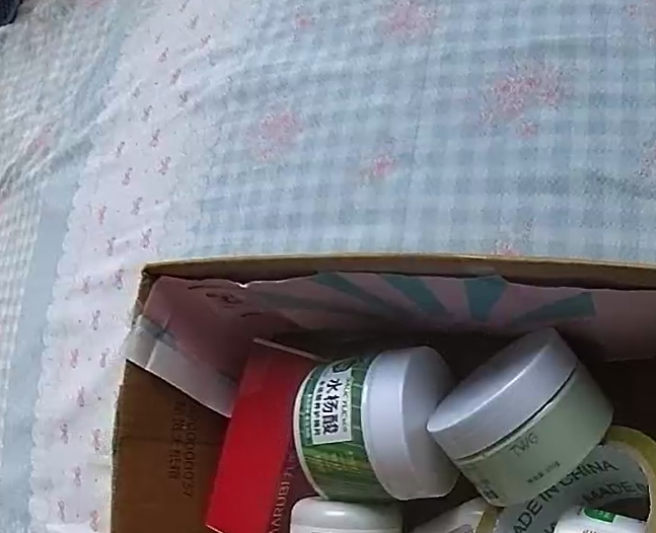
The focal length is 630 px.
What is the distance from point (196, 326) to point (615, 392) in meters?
0.215

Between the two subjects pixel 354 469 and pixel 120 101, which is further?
pixel 120 101

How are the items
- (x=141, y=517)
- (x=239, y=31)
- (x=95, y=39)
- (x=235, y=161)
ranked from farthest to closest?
1. (x=95, y=39)
2. (x=239, y=31)
3. (x=235, y=161)
4. (x=141, y=517)

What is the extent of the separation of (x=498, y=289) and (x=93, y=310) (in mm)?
364

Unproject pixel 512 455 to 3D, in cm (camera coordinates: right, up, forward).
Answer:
(6.9, -7.1, 21.9)

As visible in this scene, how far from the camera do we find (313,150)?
15.85 inches

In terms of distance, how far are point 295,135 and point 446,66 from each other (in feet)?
0.356

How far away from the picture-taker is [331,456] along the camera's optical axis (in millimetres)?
259

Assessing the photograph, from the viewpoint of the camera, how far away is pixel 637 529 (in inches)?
7.83

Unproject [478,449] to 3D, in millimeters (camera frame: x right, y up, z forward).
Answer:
(57, -70, 225)

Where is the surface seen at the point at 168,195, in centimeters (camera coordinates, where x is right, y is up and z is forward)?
(-12.4, 5.9, 47.2)

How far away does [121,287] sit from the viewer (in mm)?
470

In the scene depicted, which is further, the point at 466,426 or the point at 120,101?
the point at 120,101

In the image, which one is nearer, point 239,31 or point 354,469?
point 354,469

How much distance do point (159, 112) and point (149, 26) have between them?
5.37 inches

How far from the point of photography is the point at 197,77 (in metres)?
0.504

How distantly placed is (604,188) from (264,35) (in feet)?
0.994

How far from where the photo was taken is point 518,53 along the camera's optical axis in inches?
13.63

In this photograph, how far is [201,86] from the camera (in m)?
0.496

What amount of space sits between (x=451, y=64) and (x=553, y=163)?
101 mm

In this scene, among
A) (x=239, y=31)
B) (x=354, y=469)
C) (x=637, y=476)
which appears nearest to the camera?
(x=637, y=476)

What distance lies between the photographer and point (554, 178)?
30.8cm

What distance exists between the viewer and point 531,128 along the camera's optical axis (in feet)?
1.067
